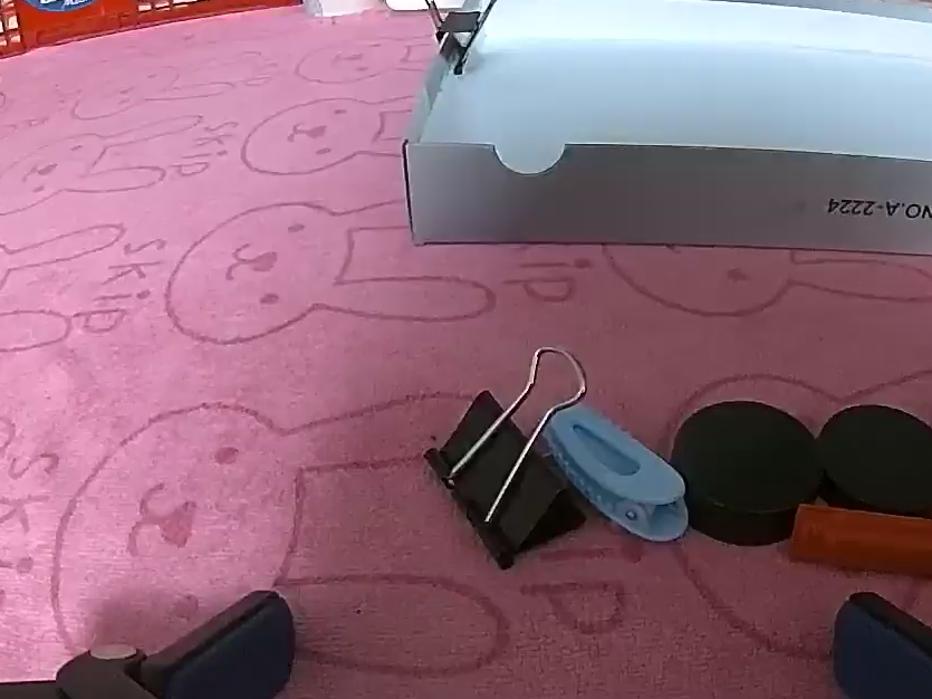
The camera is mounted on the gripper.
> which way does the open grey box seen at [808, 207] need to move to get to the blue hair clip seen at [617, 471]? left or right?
left
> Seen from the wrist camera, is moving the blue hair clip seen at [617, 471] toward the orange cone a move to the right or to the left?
right
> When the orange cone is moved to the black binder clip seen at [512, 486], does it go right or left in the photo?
left
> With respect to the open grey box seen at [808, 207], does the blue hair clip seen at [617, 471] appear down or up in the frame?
down
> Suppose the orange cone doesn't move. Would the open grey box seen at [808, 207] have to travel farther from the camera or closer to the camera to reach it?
closer
